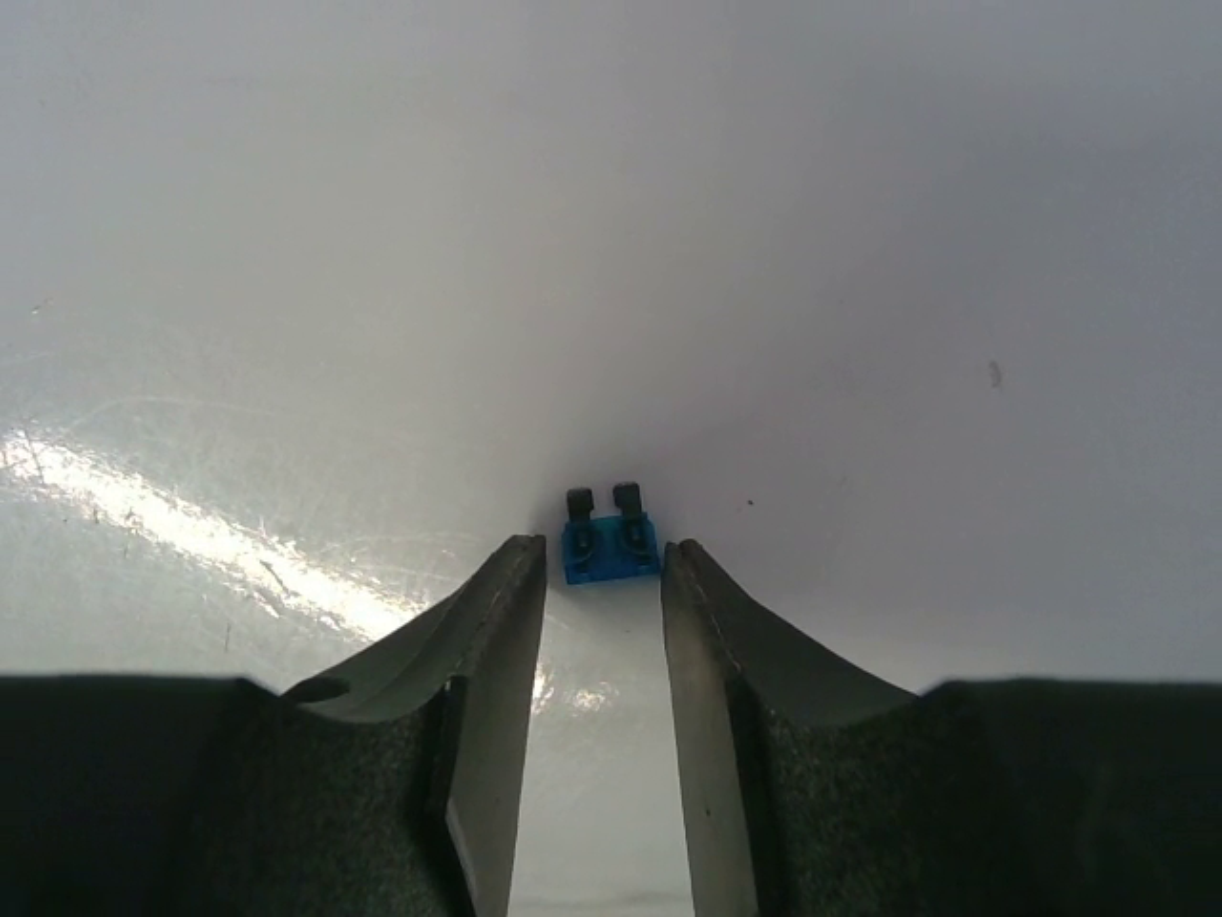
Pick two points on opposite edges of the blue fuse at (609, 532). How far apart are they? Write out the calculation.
Physical span: about 1.8 cm
Edges: (562, 539), (653, 527)
Apparent span = sqrt((653 - 562)^2 + (539 - 527)^2) = 92 px
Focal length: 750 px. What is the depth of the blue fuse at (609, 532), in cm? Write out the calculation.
Depth = focal length * physical span / apparent span = 750 * 1.8 / 92 = 14.7 cm
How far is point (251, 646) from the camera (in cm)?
15.3
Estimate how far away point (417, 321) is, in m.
0.135
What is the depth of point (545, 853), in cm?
16.8
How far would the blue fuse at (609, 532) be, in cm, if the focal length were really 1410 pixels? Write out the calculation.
Depth = focal length * physical span / apparent span = 1410 * 1.8 / 92 = 27.6 cm
